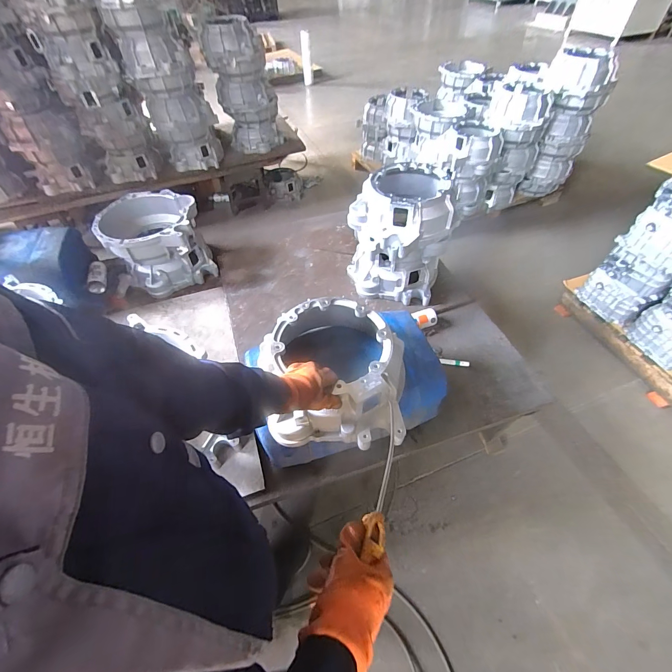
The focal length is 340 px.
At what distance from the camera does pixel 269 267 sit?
4.613 ft

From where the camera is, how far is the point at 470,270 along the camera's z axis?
1994mm

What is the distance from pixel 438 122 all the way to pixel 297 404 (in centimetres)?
212.9

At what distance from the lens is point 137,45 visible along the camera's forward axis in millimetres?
1669

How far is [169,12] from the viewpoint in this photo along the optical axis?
1.65m

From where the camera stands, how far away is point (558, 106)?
1.94 m

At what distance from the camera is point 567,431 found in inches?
57.16

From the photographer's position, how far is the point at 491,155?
1.86 metres

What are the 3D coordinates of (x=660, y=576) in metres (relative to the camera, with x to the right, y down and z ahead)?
(1.080, 0.799, 1.126)

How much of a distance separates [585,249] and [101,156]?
9.937 ft

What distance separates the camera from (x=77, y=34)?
160.1 cm

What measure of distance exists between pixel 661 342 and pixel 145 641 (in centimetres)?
202.5

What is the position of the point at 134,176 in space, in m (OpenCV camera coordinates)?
(-1.267, -1.001, 2.123)

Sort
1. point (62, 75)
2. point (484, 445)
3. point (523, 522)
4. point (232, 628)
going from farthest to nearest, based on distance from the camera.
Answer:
point (62, 75), point (484, 445), point (523, 522), point (232, 628)

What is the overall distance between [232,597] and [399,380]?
0.54 m

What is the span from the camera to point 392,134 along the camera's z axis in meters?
2.39

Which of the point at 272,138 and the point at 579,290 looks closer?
the point at 579,290

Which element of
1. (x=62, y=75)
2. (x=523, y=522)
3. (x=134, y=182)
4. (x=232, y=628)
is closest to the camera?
(x=232, y=628)

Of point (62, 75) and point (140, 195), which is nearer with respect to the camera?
point (140, 195)

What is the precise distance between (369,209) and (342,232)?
52.8cm

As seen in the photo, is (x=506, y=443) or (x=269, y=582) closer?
(x=269, y=582)

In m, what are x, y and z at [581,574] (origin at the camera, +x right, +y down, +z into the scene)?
(0.826, 0.803, 1.139)

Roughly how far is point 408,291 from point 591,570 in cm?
113.4
